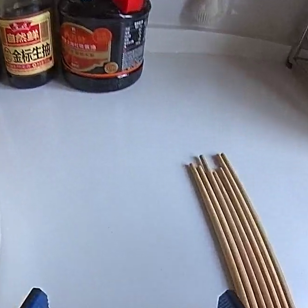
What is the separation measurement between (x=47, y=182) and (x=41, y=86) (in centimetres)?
14.9

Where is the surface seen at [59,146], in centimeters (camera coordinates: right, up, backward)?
(-9.2, 1.0, -27.4)

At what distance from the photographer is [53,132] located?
28.4 cm

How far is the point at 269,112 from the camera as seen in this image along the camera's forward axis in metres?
0.365

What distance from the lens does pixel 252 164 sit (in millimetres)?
296

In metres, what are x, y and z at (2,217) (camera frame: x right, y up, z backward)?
(-0.127, -0.049, -0.216)

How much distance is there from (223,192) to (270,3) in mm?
334

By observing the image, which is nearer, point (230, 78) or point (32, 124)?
point (32, 124)

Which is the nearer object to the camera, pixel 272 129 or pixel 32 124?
pixel 32 124

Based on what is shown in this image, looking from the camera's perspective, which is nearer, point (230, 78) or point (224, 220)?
point (224, 220)

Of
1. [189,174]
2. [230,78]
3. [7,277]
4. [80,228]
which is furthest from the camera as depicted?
[230,78]

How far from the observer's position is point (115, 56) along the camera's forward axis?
0.299 meters

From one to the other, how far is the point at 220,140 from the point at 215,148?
0.016 meters

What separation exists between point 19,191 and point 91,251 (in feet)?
0.286

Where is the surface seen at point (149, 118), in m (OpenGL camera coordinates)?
(-0.004, 0.039, -0.316)

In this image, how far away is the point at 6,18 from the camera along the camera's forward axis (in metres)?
0.253

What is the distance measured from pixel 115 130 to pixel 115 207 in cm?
9.0

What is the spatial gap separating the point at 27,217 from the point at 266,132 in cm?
28.0

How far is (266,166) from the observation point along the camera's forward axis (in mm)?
299

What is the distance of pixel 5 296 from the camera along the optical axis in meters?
0.173

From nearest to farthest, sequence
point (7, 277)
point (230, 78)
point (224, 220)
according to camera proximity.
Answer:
point (7, 277), point (224, 220), point (230, 78)

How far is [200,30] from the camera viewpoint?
408 millimetres

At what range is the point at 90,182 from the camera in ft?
0.823
